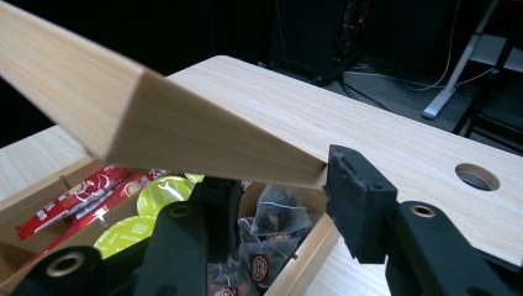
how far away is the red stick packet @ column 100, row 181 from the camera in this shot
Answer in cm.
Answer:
Depth: 23.5 centimetres.
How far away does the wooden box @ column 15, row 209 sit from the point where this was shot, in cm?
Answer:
Roughly 22.2 centimetres from the viewpoint.
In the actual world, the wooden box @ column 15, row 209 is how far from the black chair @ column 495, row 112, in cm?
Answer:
approx 117.5 centimetres
